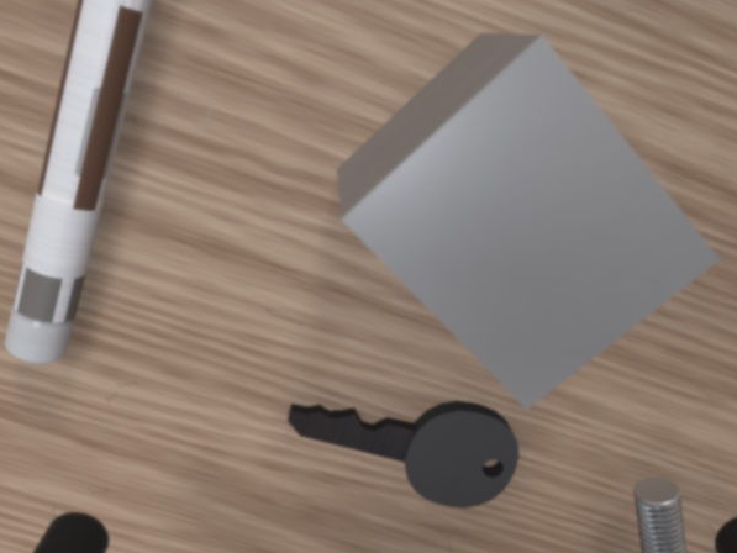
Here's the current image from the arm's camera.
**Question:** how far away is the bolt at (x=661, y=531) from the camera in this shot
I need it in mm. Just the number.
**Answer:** 131

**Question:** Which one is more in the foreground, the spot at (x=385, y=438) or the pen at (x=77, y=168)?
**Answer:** pen at (x=77, y=168)

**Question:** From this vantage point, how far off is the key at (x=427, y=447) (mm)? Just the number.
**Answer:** 133

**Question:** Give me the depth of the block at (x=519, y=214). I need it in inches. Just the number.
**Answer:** 3.5

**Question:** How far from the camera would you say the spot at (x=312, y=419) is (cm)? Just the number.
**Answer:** 13.0

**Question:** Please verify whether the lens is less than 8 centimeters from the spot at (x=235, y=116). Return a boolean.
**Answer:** false

